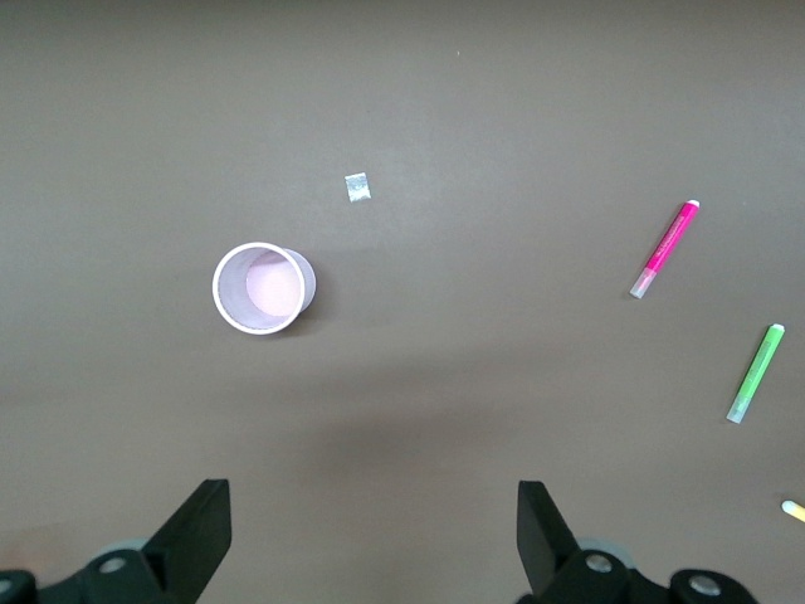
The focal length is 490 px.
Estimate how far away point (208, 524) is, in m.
0.13
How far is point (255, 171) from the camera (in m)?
0.54
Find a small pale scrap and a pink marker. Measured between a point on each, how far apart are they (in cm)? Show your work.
Small pale scrap: at (356, 183), depth: about 54.9 cm
Pink marker: at (688, 210), depth: about 56.1 cm
Gap in the image plane: about 38.4 cm
Depth gap = 56.1 - 54.9 = 1.2 cm
Total distance = sqrt(gap in the image plane^2 + depth gap^2) = sqrt(38.4^2 + 1.2^2) = 38.4 cm
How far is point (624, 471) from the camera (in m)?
0.61
